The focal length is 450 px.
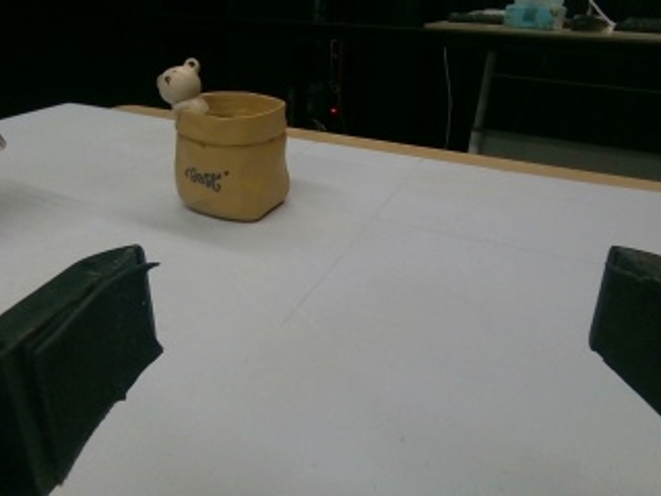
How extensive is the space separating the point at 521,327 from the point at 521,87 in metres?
1.585

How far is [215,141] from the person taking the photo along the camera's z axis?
0.296m

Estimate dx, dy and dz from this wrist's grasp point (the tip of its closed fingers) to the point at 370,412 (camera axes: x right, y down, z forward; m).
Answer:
(0.007, 0.061, 0.072)

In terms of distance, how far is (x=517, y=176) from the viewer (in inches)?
16.39

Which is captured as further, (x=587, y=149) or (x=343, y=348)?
(x=587, y=149)

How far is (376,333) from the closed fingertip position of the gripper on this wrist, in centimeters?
12.0

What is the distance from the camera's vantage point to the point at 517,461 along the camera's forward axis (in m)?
0.165

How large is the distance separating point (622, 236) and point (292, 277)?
238 millimetres

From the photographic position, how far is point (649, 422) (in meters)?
0.180

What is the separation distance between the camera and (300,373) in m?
0.202

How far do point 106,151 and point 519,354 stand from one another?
1.394 ft

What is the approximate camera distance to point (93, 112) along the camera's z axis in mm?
581

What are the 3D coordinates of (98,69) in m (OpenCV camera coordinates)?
(-0.730, -0.562, 1.407)

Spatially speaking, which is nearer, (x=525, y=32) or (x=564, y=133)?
(x=525, y=32)

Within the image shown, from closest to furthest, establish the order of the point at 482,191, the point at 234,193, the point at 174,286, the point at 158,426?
the point at 158,426
the point at 174,286
the point at 234,193
the point at 482,191

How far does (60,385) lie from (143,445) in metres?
0.124

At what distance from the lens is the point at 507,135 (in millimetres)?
1660

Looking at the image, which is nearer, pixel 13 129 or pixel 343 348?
pixel 343 348

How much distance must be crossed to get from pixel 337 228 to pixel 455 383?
15.3 centimetres

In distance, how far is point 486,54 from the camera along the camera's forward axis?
155.0cm

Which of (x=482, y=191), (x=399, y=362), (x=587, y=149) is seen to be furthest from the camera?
(x=587, y=149)

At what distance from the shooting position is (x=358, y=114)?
1.981m

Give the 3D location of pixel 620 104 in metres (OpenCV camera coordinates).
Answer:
(0.957, -0.474, 1.463)

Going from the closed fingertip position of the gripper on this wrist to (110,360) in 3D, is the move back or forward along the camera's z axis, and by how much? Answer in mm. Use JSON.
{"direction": "back", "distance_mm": 37}

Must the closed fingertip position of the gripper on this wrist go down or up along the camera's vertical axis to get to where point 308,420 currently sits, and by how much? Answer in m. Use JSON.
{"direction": "down", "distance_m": 0.063}

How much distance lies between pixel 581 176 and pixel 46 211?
1.618 feet

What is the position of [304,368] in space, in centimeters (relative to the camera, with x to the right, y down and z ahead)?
(-1.2, 5.5, 20.4)
